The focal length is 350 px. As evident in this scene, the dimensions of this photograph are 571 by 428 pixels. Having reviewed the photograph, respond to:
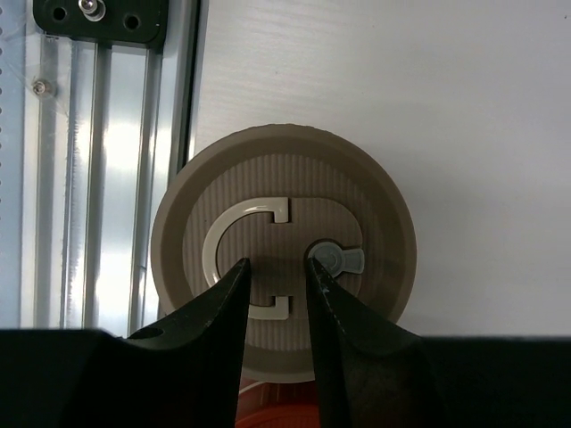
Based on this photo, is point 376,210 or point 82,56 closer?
point 376,210

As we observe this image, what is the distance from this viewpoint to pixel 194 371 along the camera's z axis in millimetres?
56

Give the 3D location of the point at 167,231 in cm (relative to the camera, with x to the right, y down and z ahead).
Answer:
(-5.2, 0.6, 15.3)

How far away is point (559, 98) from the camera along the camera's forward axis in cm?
19.6

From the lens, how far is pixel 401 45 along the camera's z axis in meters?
0.19

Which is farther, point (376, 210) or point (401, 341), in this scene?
point (376, 210)

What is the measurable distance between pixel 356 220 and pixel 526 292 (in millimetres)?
136

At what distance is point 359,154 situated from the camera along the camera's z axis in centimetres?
15.3

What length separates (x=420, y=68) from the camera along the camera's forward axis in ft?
0.64

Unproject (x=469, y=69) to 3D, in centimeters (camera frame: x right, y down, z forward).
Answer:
(10.4, -8.3, 19.5)

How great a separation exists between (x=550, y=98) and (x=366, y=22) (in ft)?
0.37

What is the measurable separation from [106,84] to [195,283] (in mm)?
130

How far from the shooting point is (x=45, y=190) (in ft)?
0.68

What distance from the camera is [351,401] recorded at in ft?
0.20

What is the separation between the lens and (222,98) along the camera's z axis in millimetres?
200

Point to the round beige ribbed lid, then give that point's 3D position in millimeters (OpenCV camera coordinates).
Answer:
(357, 188), at (33, -13, 159)

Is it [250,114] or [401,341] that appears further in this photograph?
[250,114]
